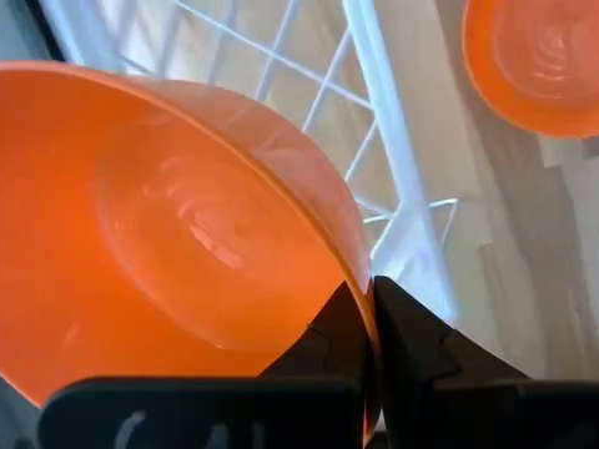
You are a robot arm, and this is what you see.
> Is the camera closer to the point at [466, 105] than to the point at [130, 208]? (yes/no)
No
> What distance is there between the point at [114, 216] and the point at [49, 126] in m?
0.038
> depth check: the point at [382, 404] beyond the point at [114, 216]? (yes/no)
No
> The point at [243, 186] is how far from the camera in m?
0.127
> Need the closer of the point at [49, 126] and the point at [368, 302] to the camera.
point at [368, 302]
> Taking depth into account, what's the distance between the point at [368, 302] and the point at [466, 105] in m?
0.231
